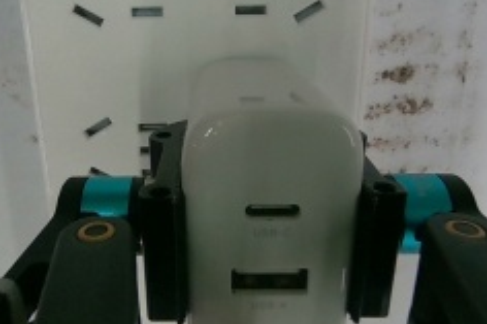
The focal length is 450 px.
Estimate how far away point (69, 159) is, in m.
0.12
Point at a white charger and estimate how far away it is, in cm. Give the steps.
Position in the image: (275, 149)
Edge pixels: (186, 211), (355, 211)
Apparent size = 355 - 186 = 169 px
Real size ~ 3.0 cm
Distance = focal length * real size / apparent size = 450 * 3.0 / 169 = 8.0 cm
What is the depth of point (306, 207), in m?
0.08
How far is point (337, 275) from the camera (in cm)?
8.3
